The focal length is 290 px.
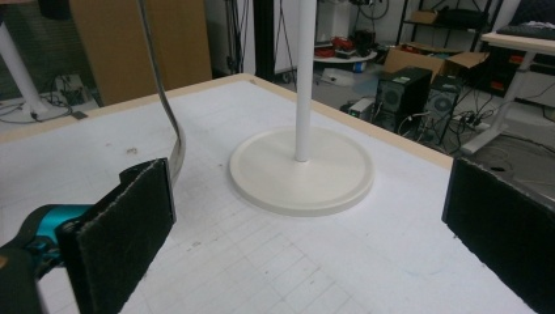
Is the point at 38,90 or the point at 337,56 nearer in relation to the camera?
the point at 38,90

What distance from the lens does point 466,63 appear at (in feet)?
7.011

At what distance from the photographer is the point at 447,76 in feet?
5.576

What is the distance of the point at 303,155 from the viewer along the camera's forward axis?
1.338ft

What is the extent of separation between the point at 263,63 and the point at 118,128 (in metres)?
1.124

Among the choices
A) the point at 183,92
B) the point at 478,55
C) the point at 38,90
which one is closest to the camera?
the point at 183,92

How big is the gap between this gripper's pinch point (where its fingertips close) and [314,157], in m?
0.314

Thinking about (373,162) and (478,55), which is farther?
(478,55)

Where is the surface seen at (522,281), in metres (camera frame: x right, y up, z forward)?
(0.056, -0.029, 0.065)

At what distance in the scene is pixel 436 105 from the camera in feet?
5.261

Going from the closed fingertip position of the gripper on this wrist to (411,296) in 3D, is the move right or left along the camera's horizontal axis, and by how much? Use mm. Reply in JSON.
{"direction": "right", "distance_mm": 113}

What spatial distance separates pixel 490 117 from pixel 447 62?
1.799 ft

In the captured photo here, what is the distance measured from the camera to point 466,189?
0.077 metres

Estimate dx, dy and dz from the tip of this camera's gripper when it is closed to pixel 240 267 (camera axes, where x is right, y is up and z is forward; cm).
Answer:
(-4.6, -10.4, 17.0)

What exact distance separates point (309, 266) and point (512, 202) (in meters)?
0.239

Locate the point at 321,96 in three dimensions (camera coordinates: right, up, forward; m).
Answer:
(0.375, 0.518, 2.443)

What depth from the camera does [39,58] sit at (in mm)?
2001

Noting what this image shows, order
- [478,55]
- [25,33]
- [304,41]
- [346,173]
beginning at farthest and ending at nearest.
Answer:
1. [478,55]
2. [25,33]
3. [346,173]
4. [304,41]

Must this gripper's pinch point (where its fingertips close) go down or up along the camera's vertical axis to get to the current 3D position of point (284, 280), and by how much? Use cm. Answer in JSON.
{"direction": "down", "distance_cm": 11.1}

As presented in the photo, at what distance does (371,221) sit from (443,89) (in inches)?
60.01

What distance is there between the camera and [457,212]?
0.267 ft

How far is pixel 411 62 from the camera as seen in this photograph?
7.833 ft

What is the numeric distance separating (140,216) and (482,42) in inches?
126.34

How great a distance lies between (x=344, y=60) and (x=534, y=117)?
1544 mm

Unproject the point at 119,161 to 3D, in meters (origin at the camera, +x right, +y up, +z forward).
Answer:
(-0.243, -0.008, 0.437)

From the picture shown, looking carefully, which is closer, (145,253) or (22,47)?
(145,253)

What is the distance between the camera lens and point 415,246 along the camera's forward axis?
302mm
